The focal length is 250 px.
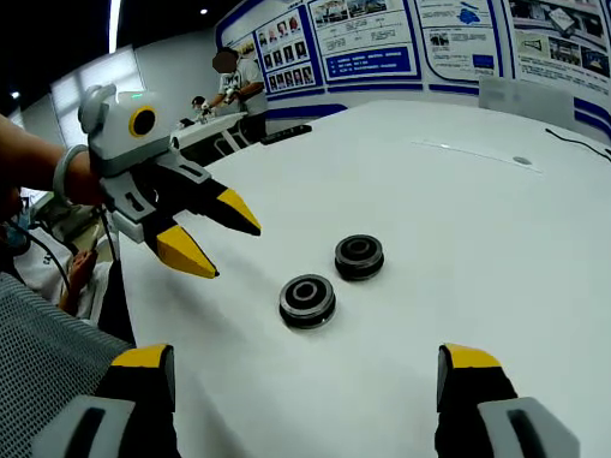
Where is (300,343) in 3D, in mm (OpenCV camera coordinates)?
(-3, 82, 170)

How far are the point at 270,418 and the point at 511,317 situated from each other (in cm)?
18.3

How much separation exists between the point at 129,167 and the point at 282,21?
3369mm

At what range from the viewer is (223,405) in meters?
0.13

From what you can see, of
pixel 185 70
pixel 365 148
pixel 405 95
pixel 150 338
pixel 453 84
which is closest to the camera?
pixel 150 338

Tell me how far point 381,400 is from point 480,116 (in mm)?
897

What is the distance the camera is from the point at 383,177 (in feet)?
1.19

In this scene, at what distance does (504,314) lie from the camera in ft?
0.46

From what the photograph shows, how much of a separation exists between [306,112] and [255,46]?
1392mm

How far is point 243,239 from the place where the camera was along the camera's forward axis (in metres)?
0.30

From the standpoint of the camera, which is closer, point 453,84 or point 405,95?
point 453,84

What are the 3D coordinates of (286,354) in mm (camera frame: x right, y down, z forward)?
(-14, 88, 164)

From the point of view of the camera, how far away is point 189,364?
0.16 meters

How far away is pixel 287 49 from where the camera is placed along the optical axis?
8.656ft

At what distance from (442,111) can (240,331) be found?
91.1 cm

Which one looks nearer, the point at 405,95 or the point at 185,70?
the point at 405,95

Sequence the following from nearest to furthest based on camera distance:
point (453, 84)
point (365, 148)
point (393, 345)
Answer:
point (393, 345) → point (365, 148) → point (453, 84)

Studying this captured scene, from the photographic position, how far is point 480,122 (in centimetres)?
57.4

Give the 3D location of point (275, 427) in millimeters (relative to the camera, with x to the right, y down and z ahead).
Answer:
(-18, 119, 118)

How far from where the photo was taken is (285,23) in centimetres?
238.4

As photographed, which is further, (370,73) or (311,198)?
(370,73)

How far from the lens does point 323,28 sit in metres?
2.11

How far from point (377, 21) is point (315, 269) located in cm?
251.1
